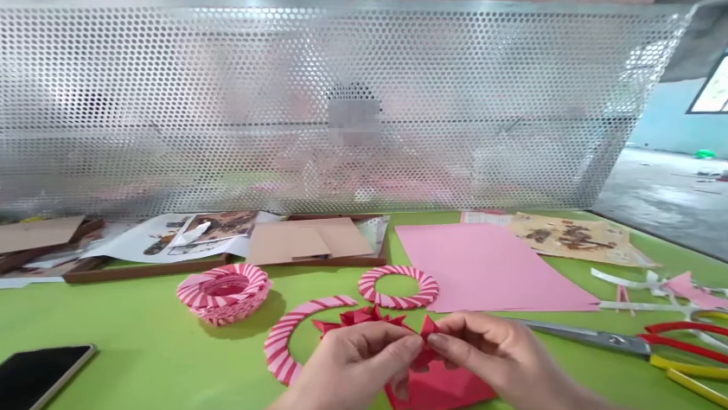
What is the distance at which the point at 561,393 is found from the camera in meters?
0.159

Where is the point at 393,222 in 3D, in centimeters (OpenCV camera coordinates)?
(6.5, 5.2, 61.3)

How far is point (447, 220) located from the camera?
2.036ft

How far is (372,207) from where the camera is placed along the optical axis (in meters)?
0.728

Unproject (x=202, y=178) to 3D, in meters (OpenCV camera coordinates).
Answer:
(-0.532, -0.114, 0.899)

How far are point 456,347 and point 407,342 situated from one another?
3.5 centimetres

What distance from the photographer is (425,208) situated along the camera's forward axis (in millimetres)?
716

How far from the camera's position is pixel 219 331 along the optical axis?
0.298m

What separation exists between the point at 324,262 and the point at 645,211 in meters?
3.425

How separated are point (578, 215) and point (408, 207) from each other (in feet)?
1.290

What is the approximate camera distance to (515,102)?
3.429ft

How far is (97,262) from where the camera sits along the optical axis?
42.3 cm

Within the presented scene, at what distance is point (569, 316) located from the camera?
317 millimetres

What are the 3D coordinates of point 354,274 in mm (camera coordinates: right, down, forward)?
(-15, 144, 417)

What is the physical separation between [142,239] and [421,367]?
56.8 centimetres

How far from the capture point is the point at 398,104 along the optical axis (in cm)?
106.7

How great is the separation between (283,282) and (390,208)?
0.390 meters

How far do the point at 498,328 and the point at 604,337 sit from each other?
0.183 m
